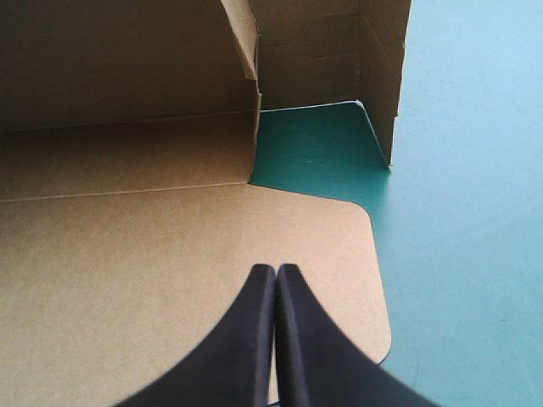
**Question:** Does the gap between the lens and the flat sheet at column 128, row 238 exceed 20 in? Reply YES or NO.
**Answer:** NO

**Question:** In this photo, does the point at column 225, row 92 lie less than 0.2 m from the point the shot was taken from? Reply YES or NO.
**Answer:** NO

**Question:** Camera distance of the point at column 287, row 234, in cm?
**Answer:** 32 cm

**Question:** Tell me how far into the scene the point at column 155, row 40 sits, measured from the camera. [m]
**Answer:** 0.34 m

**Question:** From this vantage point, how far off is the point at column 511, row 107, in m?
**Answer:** 0.38 m

